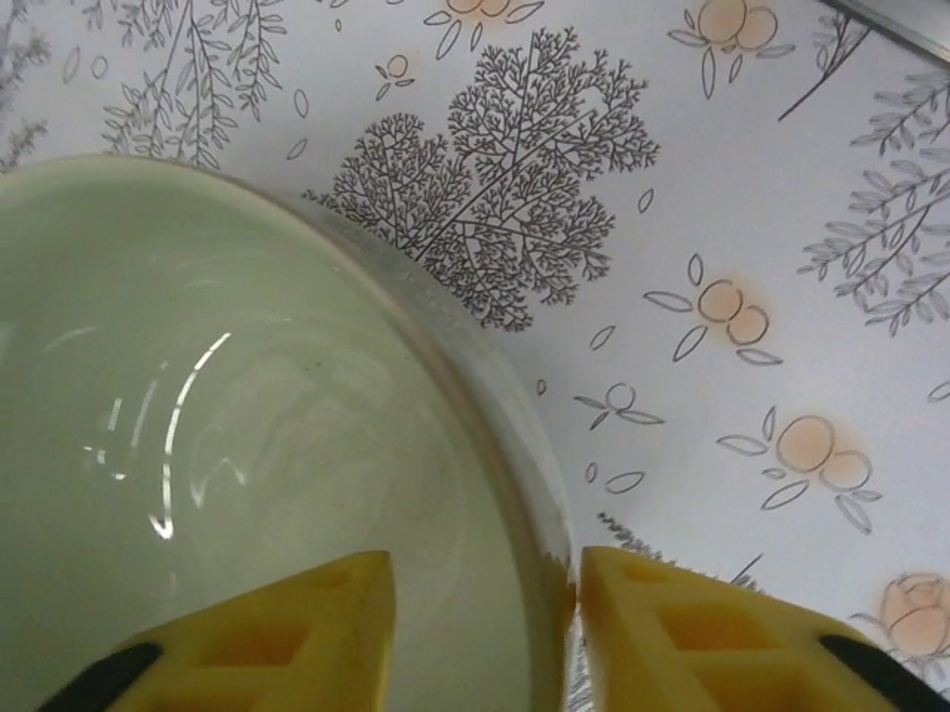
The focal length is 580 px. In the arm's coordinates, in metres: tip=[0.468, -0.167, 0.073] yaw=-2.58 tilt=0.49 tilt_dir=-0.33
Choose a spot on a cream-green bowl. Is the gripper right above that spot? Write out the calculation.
Cream-green bowl: at (245, 396)
Where the gripper would land: (553, 483)
Offset right in the picture ≈ -0.082 m
Offset up in the picture ≈ 0.021 m
Picture right, in the arm's axes = (cos(yaw), sin(yaw)) = (cos(-2.58), sin(-2.58)) = (-0.846, -0.533)
Picture up, in the arm's axes = (-sin(yaw), cos(yaw)) = (0.533, -0.846)
Move = offset right * picture right + offset up * picture up = -0.082 * (-0.846, -0.533) + 0.021 * (0.533, -0.846) = (0.081, 0.026) m
Target = tip + move = (0.468, -0.167) + (0.081, 0.026) = (0.549, -0.141) m
Distance to move = sqrt(0.081^2 + 0.026^2) = 0.085 m
Lined up (within 0.02 m)? 0.085 >= 0.02, so no
